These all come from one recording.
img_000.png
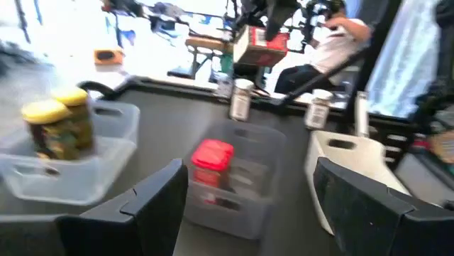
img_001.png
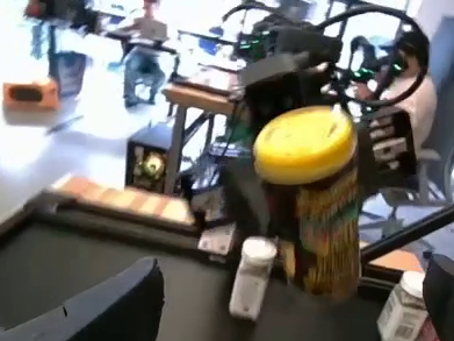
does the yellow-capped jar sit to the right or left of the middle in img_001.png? right
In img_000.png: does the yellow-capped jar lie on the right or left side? left
